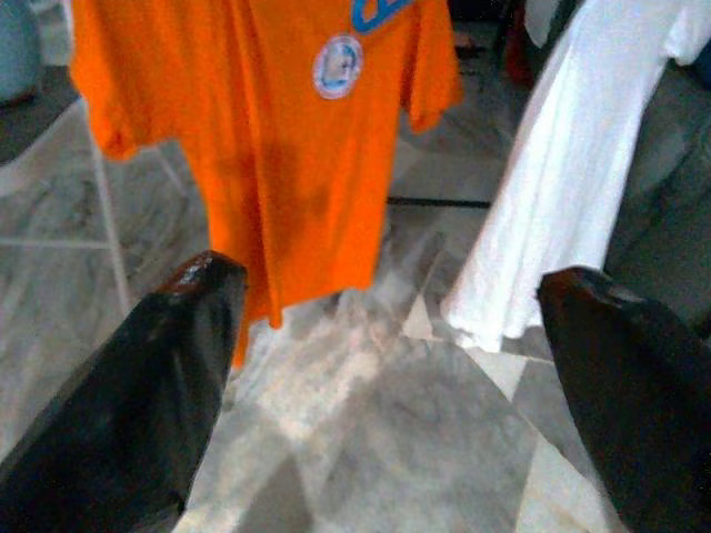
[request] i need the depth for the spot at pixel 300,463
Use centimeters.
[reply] Its depth is about 76.4 centimeters.
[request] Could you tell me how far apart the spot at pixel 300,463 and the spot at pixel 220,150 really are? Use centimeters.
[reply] 54.0 centimeters
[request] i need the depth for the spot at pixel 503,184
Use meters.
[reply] Maybe 0.539 meters.
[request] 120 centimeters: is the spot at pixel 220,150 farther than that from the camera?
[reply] No
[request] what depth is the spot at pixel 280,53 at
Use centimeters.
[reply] About 47.8 centimeters from the camera.
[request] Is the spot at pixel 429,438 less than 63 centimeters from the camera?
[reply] No
